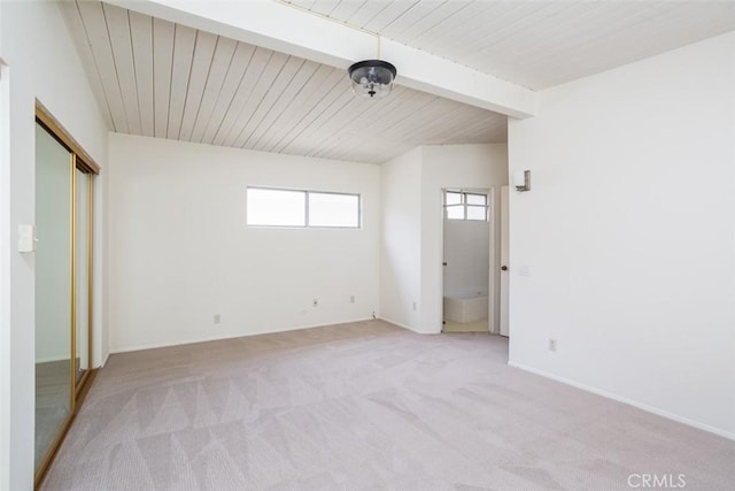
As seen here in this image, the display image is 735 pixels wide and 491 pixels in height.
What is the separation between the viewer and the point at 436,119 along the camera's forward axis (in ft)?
12.4

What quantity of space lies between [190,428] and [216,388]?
0.66m

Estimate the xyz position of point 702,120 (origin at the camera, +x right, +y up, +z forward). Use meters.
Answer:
(2.26, 0.85, 2.41)

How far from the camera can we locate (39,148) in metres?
1.91

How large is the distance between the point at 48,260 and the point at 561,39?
354 cm

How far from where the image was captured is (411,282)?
5.09 metres

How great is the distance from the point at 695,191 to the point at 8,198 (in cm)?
383

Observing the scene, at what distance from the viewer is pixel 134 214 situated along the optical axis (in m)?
4.19

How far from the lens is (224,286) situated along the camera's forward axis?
15.4ft

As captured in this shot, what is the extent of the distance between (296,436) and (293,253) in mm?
3120

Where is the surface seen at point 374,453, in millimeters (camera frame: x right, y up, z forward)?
(44, -1232, 2119)

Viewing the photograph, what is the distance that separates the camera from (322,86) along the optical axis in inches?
117

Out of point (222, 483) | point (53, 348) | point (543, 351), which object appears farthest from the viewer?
point (543, 351)

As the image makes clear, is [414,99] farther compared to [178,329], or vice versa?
[178,329]

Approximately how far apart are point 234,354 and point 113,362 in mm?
1189

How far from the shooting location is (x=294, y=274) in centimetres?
517

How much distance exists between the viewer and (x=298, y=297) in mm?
5184

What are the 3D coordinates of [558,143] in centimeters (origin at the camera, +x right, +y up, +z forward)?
(171, 92, 321)

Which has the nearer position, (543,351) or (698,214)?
(698,214)

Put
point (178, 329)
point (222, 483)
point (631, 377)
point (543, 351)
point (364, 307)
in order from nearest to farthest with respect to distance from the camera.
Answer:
point (222, 483) < point (631, 377) < point (543, 351) < point (178, 329) < point (364, 307)

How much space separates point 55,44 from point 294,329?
3951 mm

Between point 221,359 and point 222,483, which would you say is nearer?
point 222,483

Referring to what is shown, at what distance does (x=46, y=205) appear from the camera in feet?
6.88
